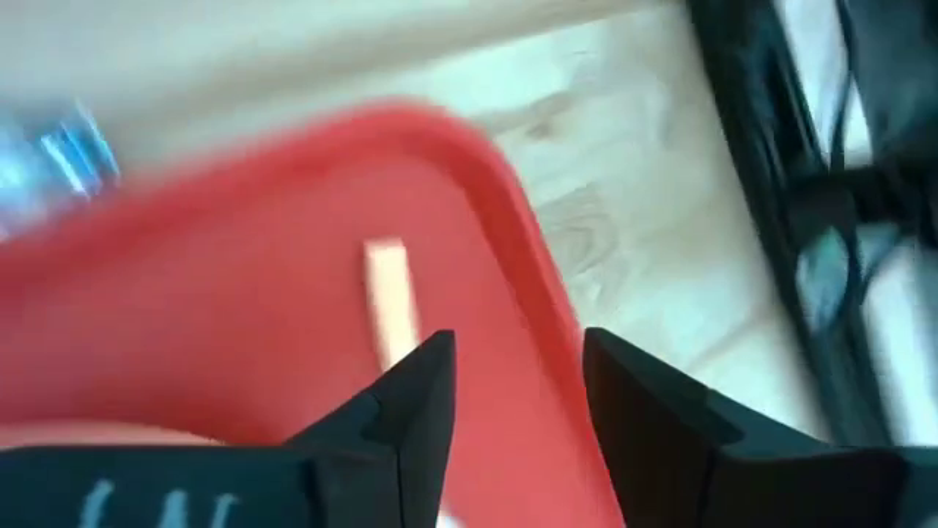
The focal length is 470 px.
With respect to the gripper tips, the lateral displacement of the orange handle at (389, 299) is 51 mm to the left.
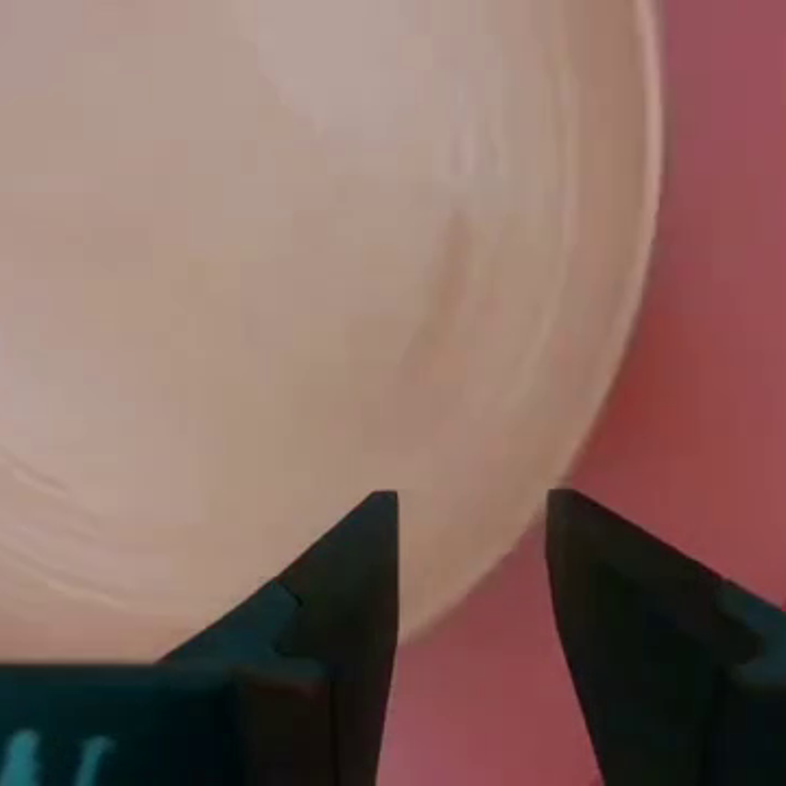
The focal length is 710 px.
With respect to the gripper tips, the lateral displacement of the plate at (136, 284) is 74 mm to the left.
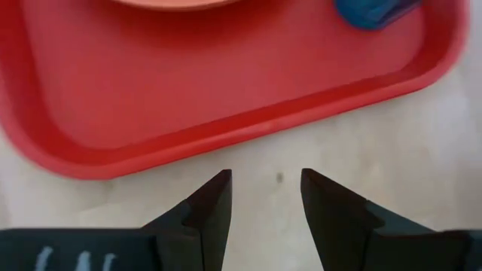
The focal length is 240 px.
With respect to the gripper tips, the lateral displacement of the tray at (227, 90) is 22 mm to the left.
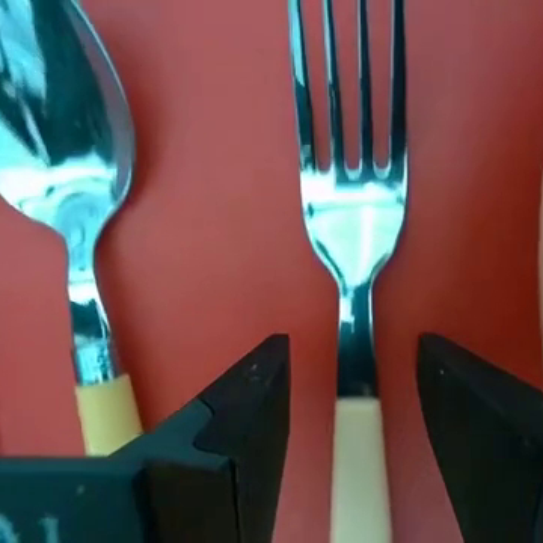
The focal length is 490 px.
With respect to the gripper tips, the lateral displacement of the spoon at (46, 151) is 72 mm to the left.
